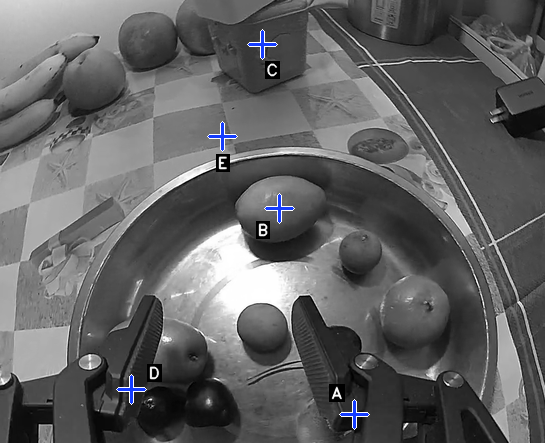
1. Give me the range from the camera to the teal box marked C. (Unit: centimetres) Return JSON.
{"result_cm": 23.1}
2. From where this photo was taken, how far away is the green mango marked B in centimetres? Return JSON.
{"result_cm": 17.5}
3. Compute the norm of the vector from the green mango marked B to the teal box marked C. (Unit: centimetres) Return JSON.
{"result_cm": 15.3}
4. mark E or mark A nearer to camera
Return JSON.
{"result": "mark A"}
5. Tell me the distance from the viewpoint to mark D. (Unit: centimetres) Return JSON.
{"result_cm": 6.8}
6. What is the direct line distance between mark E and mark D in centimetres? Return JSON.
{"result_cm": 21.5}
